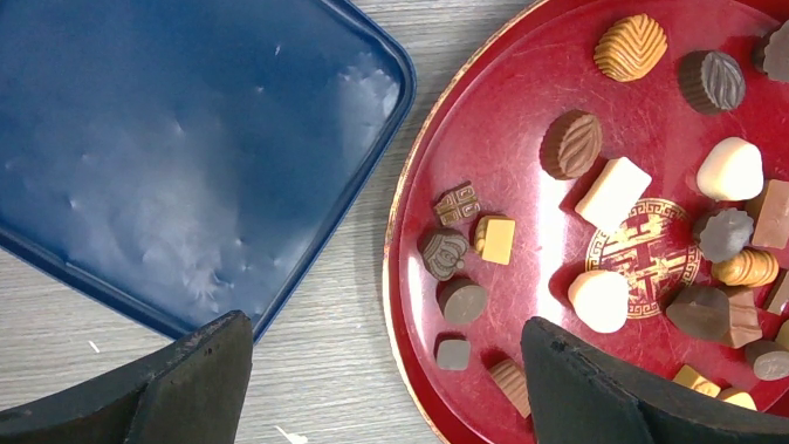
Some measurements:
If each object's y is its pixel distance from the top edge of the image, which is farther from zero, the chocolate located at (774,206) or the blue lid located at (153,121)?

the chocolate

After mirroring the image horizontally, which of the two has the smaller x coordinate, the blue lid located at (153,121) or the chocolate located at (774,206)?

the chocolate

If I nudge the chocolate located at (774,206) horizontally to increase its separation from the gripper, does it move right or left?

right

